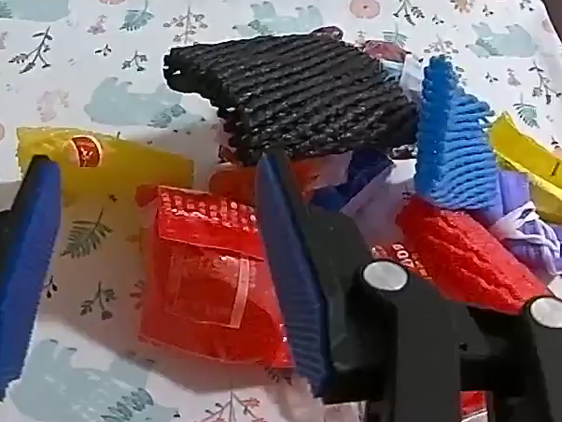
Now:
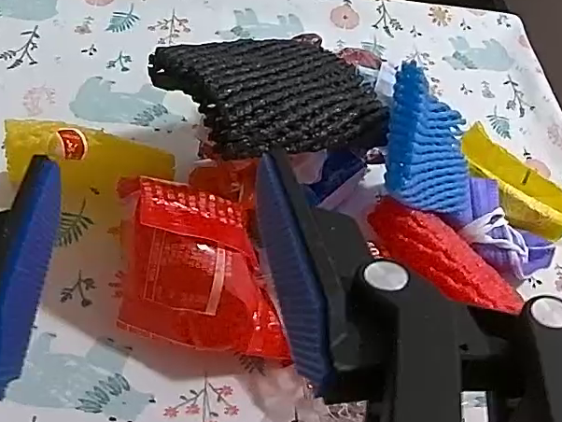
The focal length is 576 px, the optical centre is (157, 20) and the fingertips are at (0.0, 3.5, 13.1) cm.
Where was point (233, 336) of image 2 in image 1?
[260, 348]
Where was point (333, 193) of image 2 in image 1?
[358, 194]
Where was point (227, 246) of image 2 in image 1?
[250, 255]
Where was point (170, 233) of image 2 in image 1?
[191, 245]
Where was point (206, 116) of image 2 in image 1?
[226, 120]
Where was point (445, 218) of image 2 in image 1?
[476, 216]
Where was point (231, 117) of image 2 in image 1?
[252, 122]
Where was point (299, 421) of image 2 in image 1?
out of view
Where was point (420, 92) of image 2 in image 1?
[450, 88]
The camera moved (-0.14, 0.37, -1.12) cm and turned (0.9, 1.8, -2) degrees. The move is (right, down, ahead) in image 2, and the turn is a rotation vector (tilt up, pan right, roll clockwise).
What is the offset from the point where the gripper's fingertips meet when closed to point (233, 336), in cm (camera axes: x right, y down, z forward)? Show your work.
Match in image 1: (260, 348)
Lens distortion: too large to triangulate
Estimated depth ≈ 19.2 cm
Right of the camera ≈ 2.9 cm
Down from the camera ≈ 11.9 cm
Offset = (right, down, depth) − fingertips = (2.9, 11.9, 19.2) − (0.0, 3.5, 13.1) = (2.9, 8.4, 6.1) cm
Between the fingers? no
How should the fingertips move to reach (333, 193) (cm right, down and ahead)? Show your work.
Match in image 1: (358, 194)
Lens distortion: too large to triangulate
Estimated depth ≈ 26.1 cm
Right of the camera ≈ 8.5 cm
Down from the camera ≈ 8.4 cm
Offset = (right, down, depth) − fingertips = (8.5, 8.4, 26.1) − (0.0, 3.5, 13.1) = (8.5, 4.9, 13.0) cm
Between the fingers? no
